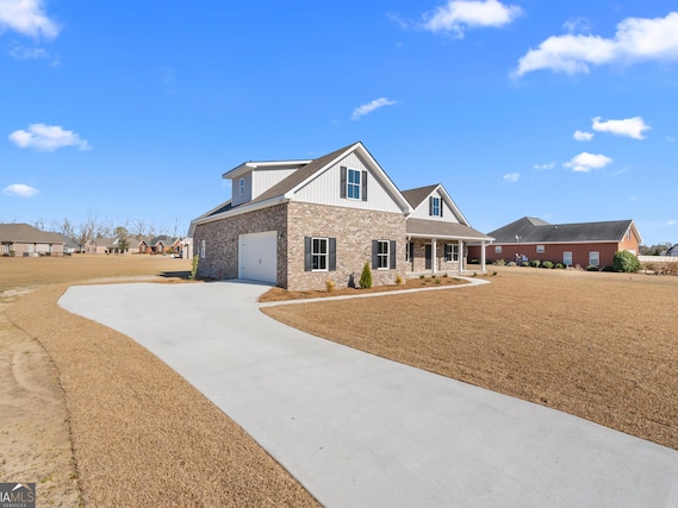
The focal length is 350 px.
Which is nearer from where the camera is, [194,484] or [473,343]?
[194,484]

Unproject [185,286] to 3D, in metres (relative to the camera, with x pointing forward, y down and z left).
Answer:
(17.06, 1.54, 7.42)

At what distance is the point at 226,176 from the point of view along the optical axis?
20.6 metres

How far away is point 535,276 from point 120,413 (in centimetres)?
2615

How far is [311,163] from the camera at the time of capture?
1919 cm

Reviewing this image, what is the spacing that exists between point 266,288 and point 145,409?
10.9m

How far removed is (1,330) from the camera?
28.8ft

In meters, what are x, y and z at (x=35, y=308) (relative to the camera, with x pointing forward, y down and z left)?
(11.41, 1.76, 9.79)

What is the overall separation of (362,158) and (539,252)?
31.5 metres

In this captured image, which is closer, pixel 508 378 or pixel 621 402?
pixel 621 402

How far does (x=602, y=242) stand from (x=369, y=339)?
3741cm

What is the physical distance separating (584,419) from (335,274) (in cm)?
1274

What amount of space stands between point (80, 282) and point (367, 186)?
1650 centimetres

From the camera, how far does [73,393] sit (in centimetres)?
491

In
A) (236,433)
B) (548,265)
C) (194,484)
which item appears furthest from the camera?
(548,265)

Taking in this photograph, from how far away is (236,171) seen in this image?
64.4ft

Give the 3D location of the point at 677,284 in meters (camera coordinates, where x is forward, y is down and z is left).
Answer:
(20.71, 1.81, -19.99)

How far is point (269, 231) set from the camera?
16.5 m

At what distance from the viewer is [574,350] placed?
22.3ft

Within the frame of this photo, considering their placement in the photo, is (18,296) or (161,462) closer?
(161,462)

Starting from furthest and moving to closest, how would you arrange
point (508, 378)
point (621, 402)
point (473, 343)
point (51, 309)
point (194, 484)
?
point (51, 309) → point (473, 343) → point (508, 378) → point (621, 402) → point (194, 484)

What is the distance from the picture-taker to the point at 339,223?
54.5ft

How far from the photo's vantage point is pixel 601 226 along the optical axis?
3688 cm
